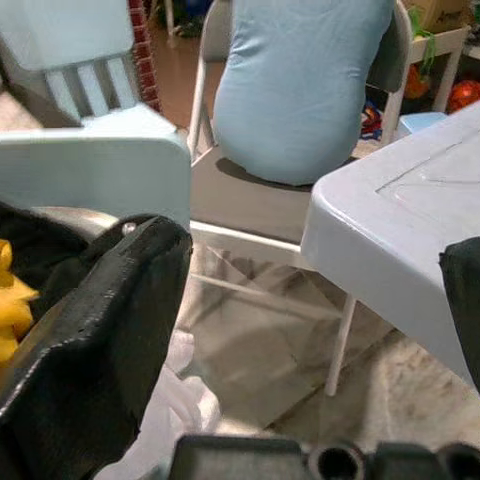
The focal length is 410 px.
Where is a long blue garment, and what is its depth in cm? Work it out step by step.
Location: (289, 102)
Edges: (225, 70), (363, 96)
Apparent span = sqrt((363 - 225)^2 + (96 - 70)^2) = 140 px
Actual span: about 27.8 cm
Distance from the camera = focal length * actual span / apparent span = 410 * 27.8 / 140 = 81.4 cm
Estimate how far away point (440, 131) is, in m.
0.278
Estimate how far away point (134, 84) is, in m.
1.330
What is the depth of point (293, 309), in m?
1.093
